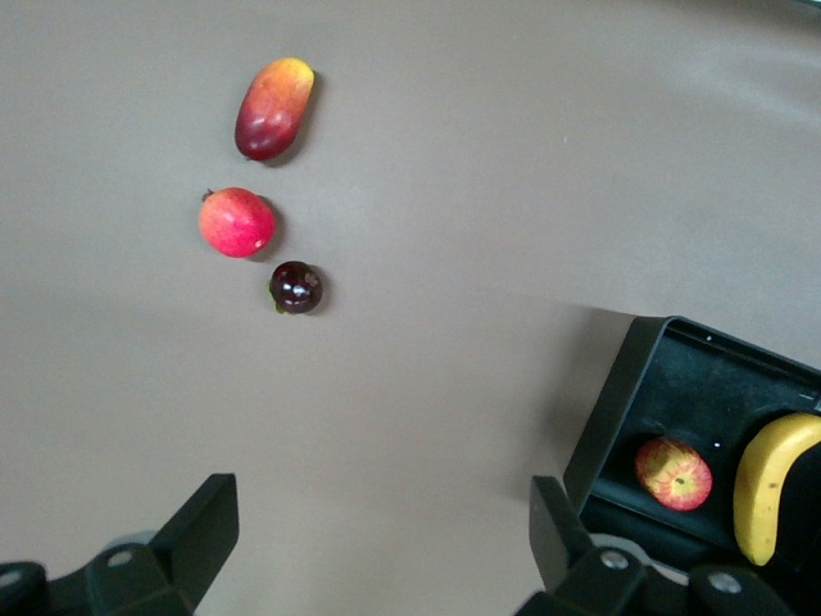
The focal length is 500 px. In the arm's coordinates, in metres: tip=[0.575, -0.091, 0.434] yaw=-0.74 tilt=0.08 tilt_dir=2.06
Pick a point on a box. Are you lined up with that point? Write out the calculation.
Box: pixel (629, 397)
Where the gripper would land: (433, 342)
Error right in the image: about 0.198 m
Error up in the image: about -0.045 m
Image right, in the arm's axes = (cos(yaw), sin(yaw)) = (cos(-0.74), sin(-0.74)) = (0.738, -0.674)
Image up, in the arm's axes = (-sin(yaw), cos(yaw)) = (0.674, 0.738)
Move = error right * image right + error up * image up = 0.198 * (0.738, -0.674) + (-0.045) * (0.674, 0.738) = (0.116, -0.167) m
New position = tip + move = (0.575, -0.091) + (0.116, -0.167) = (0.691, -0.258) m
Distance to move = sqrt(0.116^2 + (-0.167)^2) = 0.203 m
Lined up (within 0.02 m)? 0.203 >= 0.02, so no
